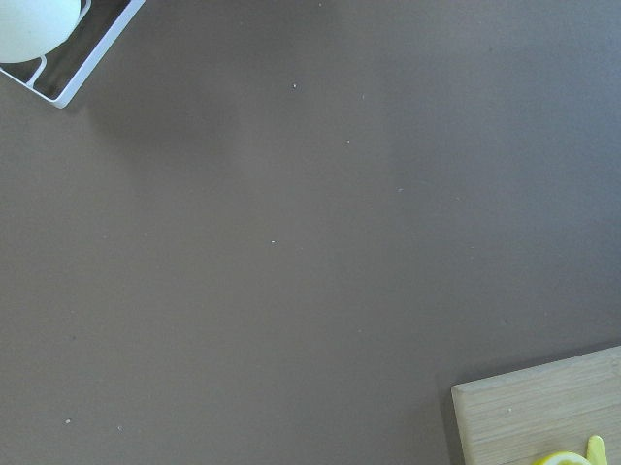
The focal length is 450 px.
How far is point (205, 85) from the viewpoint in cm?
37.6

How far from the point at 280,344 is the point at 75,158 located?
0.22 meters

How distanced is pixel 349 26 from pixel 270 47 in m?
0.07

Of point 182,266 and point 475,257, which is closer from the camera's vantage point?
point 182,266

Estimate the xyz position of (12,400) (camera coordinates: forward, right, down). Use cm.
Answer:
(33.5, -22.3, 12.4)

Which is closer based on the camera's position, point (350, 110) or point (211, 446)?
point (211, 446)

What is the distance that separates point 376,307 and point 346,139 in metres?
0.14

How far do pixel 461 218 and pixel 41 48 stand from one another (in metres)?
0.33

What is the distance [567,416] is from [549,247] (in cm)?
14.1

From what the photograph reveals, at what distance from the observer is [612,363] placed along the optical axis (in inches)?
14.87

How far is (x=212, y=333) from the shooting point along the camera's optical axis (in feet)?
1.17

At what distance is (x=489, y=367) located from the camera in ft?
1.25

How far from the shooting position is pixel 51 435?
336mm

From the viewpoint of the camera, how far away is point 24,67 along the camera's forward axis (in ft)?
1.16

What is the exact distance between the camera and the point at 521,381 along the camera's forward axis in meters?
0.37

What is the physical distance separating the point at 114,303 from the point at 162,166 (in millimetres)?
115

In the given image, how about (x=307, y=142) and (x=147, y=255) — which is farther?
(x=307, y=142)

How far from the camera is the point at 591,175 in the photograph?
0.41 metres

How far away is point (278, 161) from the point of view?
377 millimetres

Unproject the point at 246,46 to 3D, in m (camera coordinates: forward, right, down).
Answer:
(0.384, -0.054, -0.160)

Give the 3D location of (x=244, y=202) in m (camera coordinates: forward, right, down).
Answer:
(0.370, -0.055, -0.026)
